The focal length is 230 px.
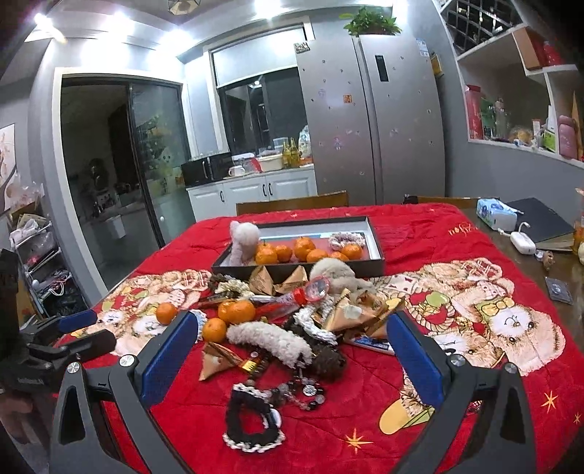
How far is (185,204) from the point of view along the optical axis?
2216mm

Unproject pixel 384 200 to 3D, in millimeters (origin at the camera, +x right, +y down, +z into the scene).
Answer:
(610, -303, 1357)

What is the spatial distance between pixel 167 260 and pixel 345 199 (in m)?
0.681

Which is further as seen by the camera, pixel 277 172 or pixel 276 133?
pixel 276 133

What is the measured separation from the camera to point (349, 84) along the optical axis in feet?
3.526

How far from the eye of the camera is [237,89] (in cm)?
195.5

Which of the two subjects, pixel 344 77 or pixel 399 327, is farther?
pixel 344 77

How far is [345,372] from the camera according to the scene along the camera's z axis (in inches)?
8.33

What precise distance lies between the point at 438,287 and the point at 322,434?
10.78 inches

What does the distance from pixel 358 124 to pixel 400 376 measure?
4.475ft

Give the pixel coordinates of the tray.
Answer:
[374,244]

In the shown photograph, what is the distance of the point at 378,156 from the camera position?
4.086 ft

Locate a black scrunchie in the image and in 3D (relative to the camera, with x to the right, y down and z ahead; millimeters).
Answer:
(252, 419), at (-39, 171, 171)

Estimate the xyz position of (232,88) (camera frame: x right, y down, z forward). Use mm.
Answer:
(-646, -1749, 1953)

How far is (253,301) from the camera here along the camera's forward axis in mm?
322

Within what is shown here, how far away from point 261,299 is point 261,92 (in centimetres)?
235.3

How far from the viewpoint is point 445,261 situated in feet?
1.150

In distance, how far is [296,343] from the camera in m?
0.211

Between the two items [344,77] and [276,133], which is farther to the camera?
[276,133]
